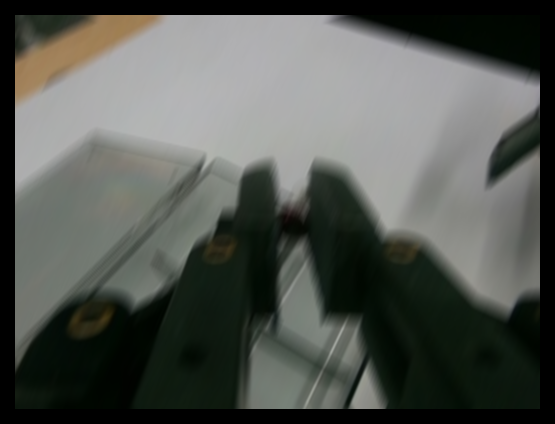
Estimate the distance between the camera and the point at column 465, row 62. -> About 14.9 inches from the camera.
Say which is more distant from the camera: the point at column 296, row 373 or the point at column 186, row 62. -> The point at column 186, row 62 lies farther out.
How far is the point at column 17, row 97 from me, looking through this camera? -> 13.3 inches.
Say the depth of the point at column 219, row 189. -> About 9.0 inches from the camera.
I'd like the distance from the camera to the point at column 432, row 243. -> Maybe 9.6 inches.
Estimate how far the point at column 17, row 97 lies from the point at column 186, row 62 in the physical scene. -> Approximately 6.6 inches.
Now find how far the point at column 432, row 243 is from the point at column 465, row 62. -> Just about 9.5 inches.
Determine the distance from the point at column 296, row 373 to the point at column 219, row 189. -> Close to 4.6 inches.
